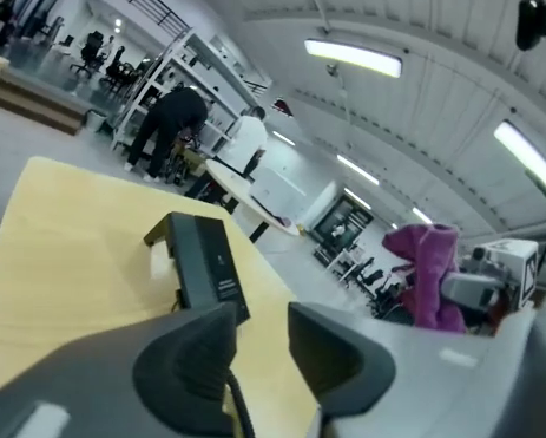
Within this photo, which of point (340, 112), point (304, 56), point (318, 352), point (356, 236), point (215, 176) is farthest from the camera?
point (356, 236)

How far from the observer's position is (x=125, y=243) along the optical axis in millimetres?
243

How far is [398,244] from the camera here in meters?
0.18

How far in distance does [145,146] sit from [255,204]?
227.9 cm

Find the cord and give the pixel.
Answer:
[247,426]

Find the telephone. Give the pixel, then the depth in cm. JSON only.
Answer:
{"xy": [203, 260], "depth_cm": 25.1}

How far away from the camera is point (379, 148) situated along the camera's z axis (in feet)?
10.42

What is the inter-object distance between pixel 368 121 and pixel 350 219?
9.027 ft

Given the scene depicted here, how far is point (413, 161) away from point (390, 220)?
2.47 metres

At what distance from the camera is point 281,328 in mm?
361

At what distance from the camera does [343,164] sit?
4605 mm

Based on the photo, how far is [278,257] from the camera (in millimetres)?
2963

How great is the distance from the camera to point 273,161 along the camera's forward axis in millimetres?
5312

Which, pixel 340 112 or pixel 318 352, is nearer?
pixel 318 352

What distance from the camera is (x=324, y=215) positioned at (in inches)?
201.02

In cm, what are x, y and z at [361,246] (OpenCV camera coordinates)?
(250.1, 76.7, 476.5)

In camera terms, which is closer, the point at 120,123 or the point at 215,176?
the point at 215,176

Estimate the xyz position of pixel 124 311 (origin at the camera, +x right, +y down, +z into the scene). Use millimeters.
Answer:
(-187, 119, 168)

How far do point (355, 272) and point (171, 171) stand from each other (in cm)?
490.5
